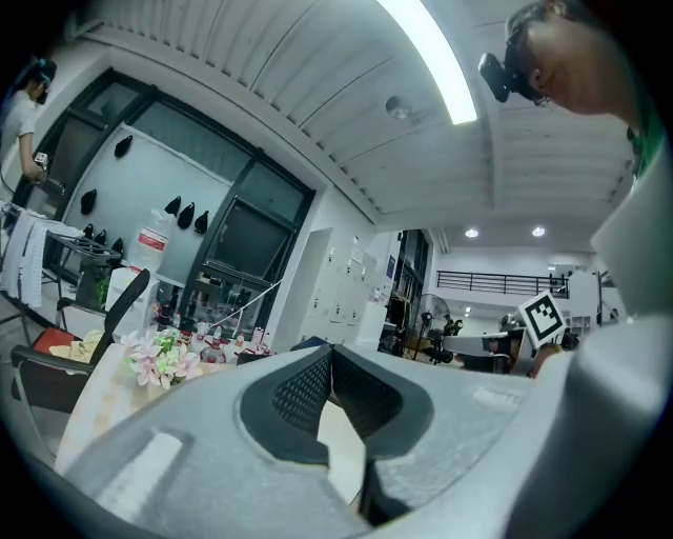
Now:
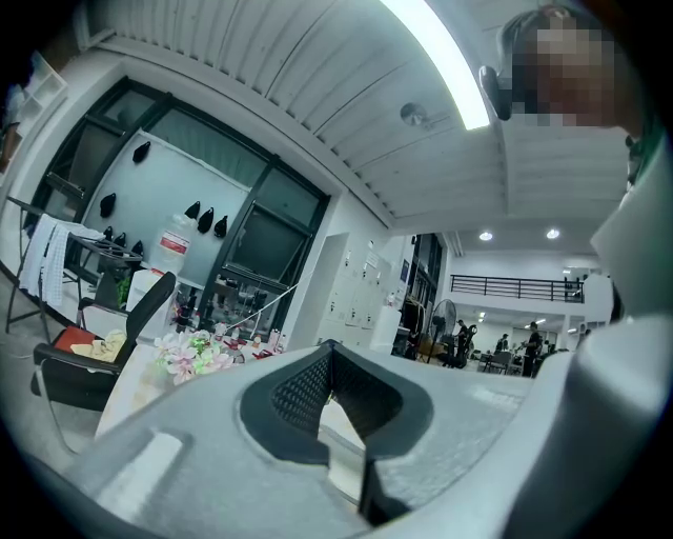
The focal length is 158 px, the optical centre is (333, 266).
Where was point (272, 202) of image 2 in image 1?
[256, 197]
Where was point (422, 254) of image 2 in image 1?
[408, 250]
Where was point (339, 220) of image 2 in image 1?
[323, 215]
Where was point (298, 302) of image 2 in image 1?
[281, 299]
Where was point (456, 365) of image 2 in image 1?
[443, 360]
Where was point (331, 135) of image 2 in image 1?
[317, 129]
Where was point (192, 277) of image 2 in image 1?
[173, 275]
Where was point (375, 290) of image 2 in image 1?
[360, 285]
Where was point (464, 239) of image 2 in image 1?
[450, 236]
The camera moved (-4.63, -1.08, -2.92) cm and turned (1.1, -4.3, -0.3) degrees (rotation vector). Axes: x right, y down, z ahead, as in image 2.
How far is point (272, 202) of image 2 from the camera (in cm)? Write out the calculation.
In image 1: (256, 197)
Lens distortion: too large to triangulate
Estimated depth ≈ 191.5 cm
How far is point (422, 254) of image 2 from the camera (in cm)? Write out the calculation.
In image 1: (408, 250)
Lens distortion: small
Without the rotation = (408, 250) rotated by (-1.1, 4.3, 0.3) degrees = (423, 253)
Parallax in x = 423 - 422 = 1 px, too small to triangulate
Estimated depth ≈ 460.2 cm
